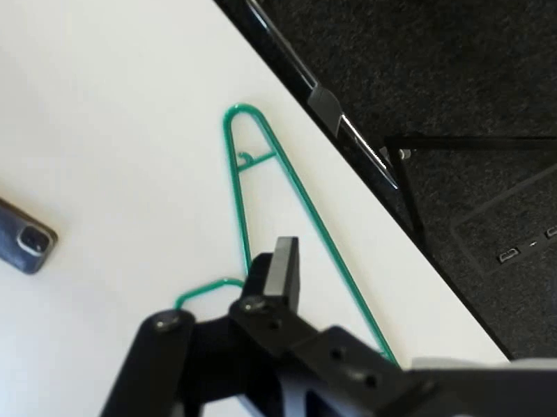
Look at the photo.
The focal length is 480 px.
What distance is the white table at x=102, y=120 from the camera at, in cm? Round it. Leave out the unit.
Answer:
53
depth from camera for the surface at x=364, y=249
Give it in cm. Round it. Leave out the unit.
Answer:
54
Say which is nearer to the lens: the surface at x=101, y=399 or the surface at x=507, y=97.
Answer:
surface at x=101, y=399
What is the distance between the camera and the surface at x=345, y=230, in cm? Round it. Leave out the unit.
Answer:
54
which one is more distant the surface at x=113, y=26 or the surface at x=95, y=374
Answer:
surface at x=95, y=374
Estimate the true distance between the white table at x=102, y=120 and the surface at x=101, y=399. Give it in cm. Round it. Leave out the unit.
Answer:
43
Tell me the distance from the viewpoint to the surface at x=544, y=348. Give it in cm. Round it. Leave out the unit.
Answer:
144
